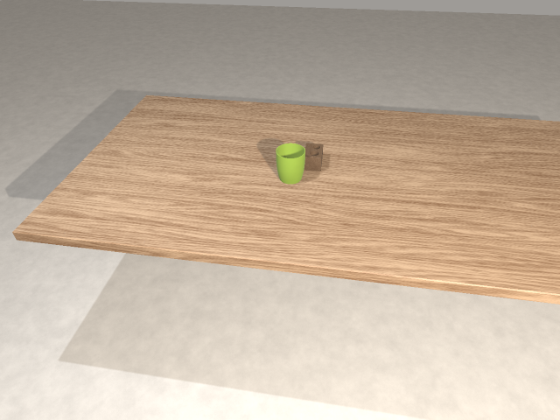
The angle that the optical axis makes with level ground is 39 deg.
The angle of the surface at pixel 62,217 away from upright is 90 deg.
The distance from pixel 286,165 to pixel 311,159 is 10.4 centimetres.
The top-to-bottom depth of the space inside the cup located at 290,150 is 8.2 centimetres.
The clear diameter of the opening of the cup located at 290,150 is 7.5 centimetres.
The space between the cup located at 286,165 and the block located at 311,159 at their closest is 1.4 centimetres.
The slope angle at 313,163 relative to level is 90 deg.
